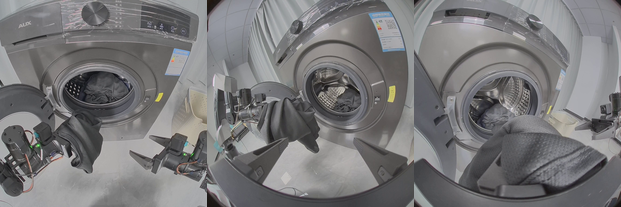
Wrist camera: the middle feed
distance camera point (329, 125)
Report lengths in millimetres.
440 mm.
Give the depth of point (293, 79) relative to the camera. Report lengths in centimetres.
39.3 cm.
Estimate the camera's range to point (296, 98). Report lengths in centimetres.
42.2 cm.
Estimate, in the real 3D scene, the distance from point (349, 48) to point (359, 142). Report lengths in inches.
8.9 in.
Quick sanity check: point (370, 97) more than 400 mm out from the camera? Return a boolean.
False
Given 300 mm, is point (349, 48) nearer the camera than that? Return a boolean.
True
